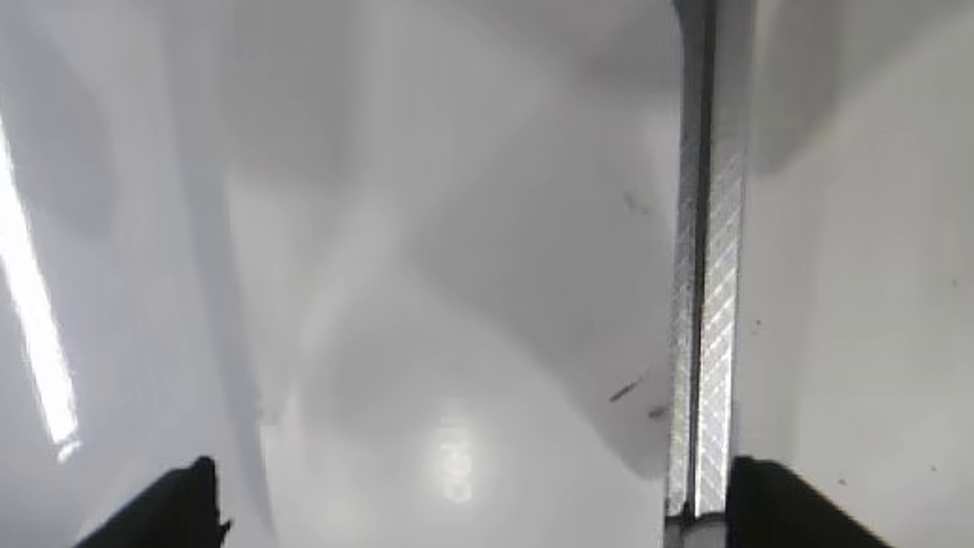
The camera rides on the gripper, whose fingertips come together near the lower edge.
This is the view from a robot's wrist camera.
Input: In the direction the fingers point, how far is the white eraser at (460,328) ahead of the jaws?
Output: 1.7 cm
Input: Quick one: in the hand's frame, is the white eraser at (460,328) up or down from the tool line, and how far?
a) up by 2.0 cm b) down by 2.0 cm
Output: a)
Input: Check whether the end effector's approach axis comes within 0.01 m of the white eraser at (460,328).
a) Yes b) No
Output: b)
